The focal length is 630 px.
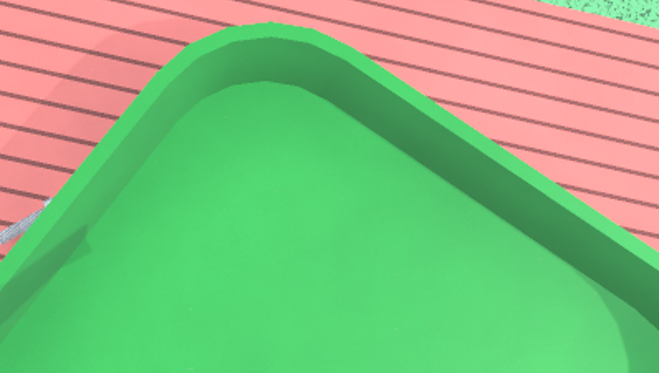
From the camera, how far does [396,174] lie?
0.264 m

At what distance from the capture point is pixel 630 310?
0.869ft

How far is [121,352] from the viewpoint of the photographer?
227mm

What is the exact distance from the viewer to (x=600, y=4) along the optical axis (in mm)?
1160
